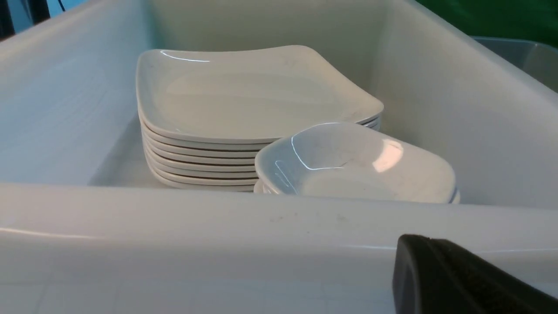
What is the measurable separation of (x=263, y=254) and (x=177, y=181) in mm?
232

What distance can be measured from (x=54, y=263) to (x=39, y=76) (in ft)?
0.747

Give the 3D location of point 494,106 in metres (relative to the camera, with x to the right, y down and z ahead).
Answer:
(0.167, -0.044, 0.310)

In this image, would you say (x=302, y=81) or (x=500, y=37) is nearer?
(x=302, y=81)

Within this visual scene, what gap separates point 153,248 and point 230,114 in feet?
0.934

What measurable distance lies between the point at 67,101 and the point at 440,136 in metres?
0.351

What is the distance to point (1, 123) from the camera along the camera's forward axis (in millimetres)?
274

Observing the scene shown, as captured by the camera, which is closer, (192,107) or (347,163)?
(347,163)

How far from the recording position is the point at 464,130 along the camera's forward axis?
0.348m

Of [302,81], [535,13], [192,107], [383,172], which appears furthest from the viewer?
[535,13]

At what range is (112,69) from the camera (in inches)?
17.41

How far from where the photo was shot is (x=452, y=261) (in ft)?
0.321

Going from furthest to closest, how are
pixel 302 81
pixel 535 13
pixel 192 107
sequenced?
1. pixel 535 13
2. pixel 302 81
3. pixel 192 107

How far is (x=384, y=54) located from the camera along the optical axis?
57.9cm

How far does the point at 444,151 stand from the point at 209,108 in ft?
0.791

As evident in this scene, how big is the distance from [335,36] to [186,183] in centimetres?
35.1

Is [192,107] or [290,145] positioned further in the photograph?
[192,107]

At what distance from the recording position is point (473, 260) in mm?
99

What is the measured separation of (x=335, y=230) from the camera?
5.70 inches

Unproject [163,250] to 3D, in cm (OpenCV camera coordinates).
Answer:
(-4.2, 3.2, 14.1)

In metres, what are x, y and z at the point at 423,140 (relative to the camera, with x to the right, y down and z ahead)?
(0.153, -0.023, 0.424)

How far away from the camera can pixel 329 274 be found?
14.2cm

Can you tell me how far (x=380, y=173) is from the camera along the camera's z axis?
1.001 ft
